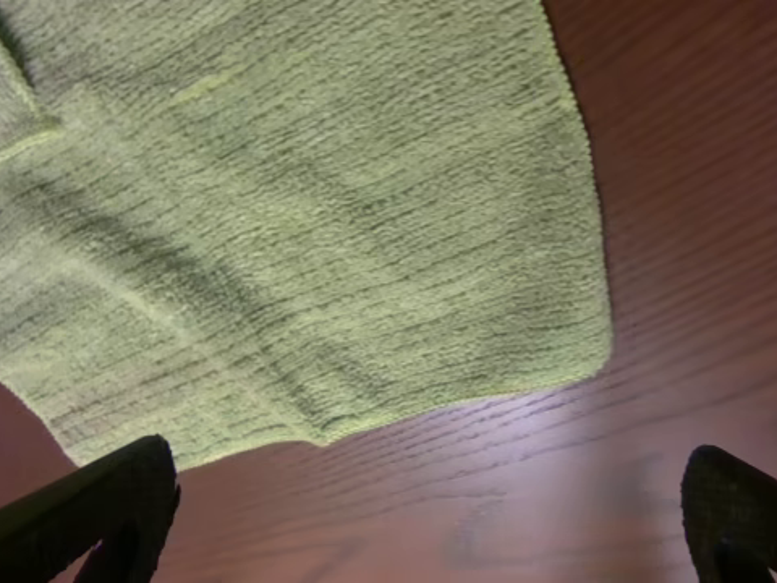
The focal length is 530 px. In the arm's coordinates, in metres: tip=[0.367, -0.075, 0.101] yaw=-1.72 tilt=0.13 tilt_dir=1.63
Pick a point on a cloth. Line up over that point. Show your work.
Cloth: at (258, 229)
Where the gripper would land: (463, 253)
Offset right in the picture ≈ -0.079 m
Offset up in the picture ≈ 0.004 m
Picture right, in the arm's axes = (cos(yaw), sin(yaw)) = (cos(-1.72), sin(-1.72)) = (-0.149, -0.989)
Picture up, in the arm's axes = (-sin(yaw), cos(yaw)) = (0.989, -0.149)
Move = offset right × picture right + offset up × picture up = -0.079 × (-0.149, -0.989) + 0.004 × (0.989, -0.149) = (0.016, 0.078) m
New position = tip + move = (0.367, -0.075) + (0.016, 0.078) = (0.383, 0.003) m
Length of the move = √(0.016² + 0.078²) = 0.080 m
Lined up to begin with (within 0.02 m)? 0.080 ≥ 0.02, so no
